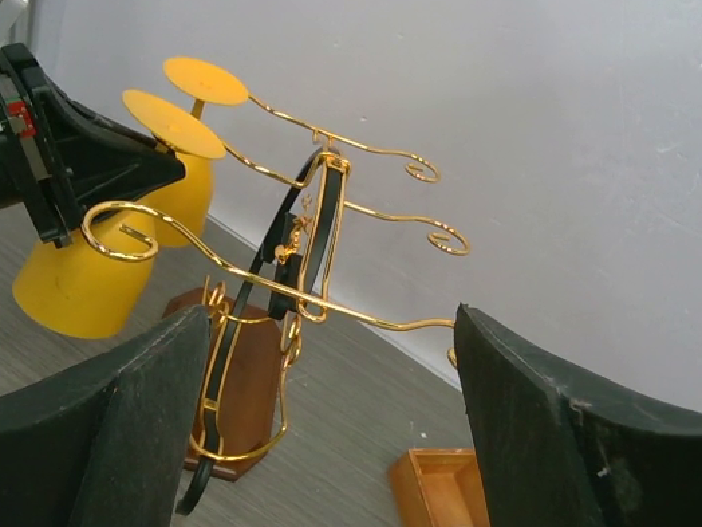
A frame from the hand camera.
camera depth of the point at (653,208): 55 centimeters
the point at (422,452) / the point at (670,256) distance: 34 centimeters
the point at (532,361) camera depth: 10 centimeters
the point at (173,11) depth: 64 centimeters
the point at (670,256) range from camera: 57 centimeters
